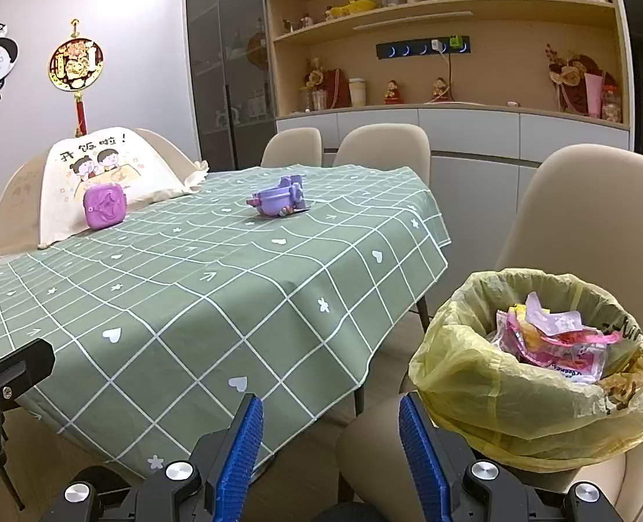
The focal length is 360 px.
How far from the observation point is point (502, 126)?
114.8cm

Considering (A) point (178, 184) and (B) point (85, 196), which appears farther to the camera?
(A) point (178, 184)

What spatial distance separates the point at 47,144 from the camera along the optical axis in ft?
5.320

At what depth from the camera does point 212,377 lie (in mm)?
260

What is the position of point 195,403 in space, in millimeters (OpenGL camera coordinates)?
(-100, -109, -253)

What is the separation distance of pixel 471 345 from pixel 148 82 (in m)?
2.556

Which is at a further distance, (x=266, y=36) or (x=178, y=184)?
(x=266, y=36)

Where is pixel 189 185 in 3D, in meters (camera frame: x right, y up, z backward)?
(-0.351, 0.211, -0.905)

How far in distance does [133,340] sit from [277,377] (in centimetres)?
12.1

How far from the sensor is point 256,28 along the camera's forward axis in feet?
5.725

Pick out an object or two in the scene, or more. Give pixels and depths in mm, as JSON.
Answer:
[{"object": "trash bin", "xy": [533, 382], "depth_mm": 212}, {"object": "beige chair", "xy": [614, 214], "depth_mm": 444}]

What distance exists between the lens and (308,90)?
6.176 feet

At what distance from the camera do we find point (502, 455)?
24.2cm

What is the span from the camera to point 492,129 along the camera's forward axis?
1175 mm

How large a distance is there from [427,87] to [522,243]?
1.249 meters

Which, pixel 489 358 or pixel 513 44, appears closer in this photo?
pixel 489 358

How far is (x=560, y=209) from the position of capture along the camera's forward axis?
1.729ft

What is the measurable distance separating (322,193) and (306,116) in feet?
4.246
